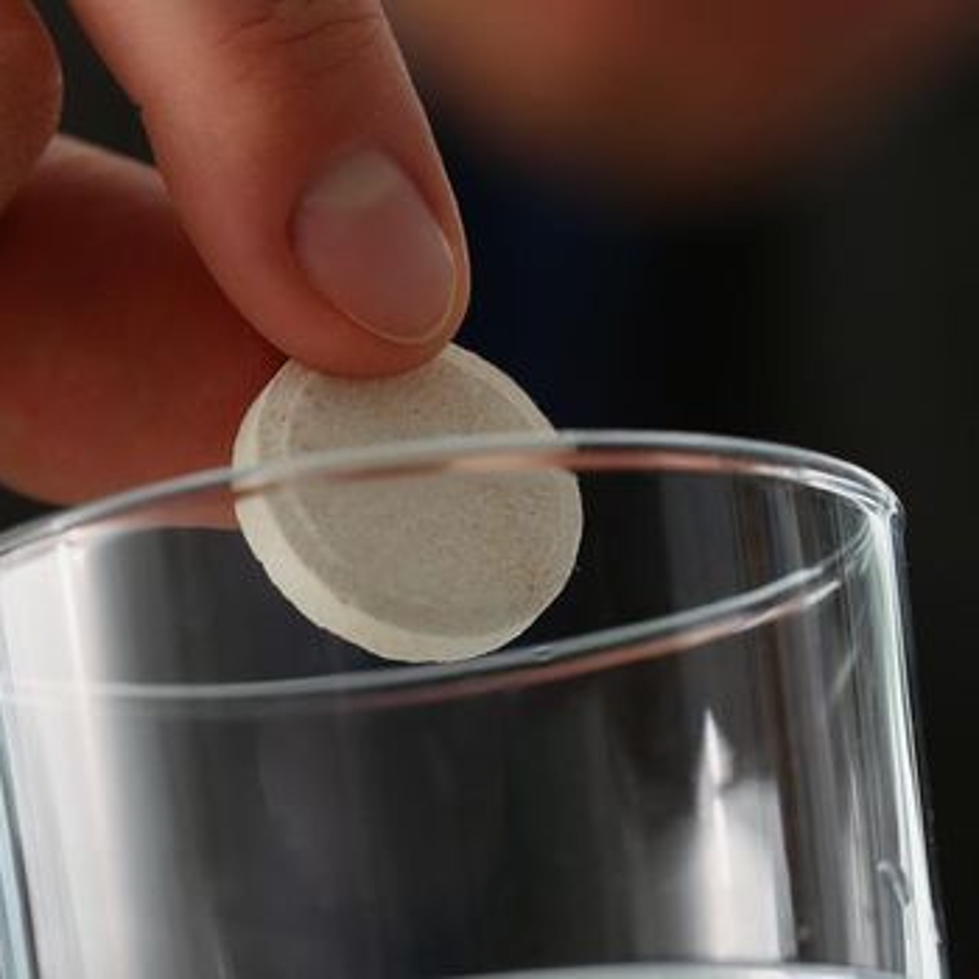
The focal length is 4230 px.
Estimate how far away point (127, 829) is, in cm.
28.1
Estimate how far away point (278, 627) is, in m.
0.296
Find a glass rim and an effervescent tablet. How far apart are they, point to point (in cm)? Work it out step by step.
Glass rim: pixel (443, 457), depth ≈ 27.6 cm
Effervescent tablet: pixel (409, 521), depth ≈ 28.4 cm
Gap across the image ≈ 0.5 cm
Depth gap = 28.4 − 27.6 = 0.8 cm
Total distance = √(gap across the image² + depth gap²) = √(0.5² + 0.8²) = 0.9 cm
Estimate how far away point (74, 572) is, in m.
0.283
